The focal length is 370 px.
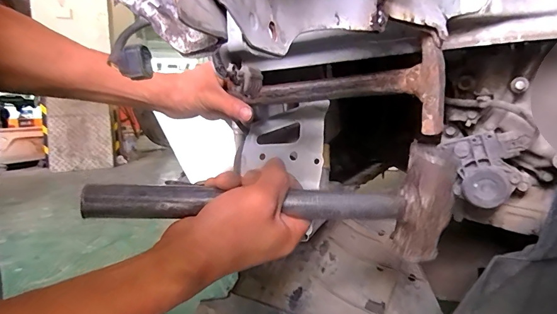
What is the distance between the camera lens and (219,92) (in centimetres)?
45.0

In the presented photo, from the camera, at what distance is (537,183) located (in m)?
0.463

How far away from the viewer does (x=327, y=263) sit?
0.588m

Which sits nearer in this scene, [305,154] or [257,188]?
[257,188]

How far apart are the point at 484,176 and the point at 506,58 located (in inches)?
5.25

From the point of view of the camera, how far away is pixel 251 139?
49.6cm

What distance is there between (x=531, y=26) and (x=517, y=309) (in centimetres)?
28.7

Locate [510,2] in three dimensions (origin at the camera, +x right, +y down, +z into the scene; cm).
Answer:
(20.4, -13.6, 32.3)

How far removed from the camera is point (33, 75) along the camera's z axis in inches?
15.72

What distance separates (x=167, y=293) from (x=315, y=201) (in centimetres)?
14.0

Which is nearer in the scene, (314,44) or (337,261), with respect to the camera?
(314,44)

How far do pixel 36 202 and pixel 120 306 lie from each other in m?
2.247

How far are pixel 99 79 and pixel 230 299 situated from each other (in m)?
0.356

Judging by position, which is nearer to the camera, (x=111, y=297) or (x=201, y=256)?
(x=111, y=297)

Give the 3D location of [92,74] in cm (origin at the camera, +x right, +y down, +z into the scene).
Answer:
(-21.4, -9.5, 42.4)

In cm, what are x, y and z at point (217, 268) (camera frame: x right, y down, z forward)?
(-4.3, 7.8, 25.8)

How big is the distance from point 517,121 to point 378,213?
221 millimetres

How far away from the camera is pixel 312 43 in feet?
1.345

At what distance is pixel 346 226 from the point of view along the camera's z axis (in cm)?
63.1

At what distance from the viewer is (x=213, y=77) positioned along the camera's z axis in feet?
1.496

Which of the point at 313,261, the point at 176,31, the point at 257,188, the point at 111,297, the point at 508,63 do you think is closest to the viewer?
the point at 176,31

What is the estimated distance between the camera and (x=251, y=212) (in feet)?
0.875

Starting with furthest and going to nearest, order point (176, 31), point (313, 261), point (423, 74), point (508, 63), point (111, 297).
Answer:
point (313, 261) > point (508, 63) > point (423, 74) > point (111, 297) > point (176, 31)
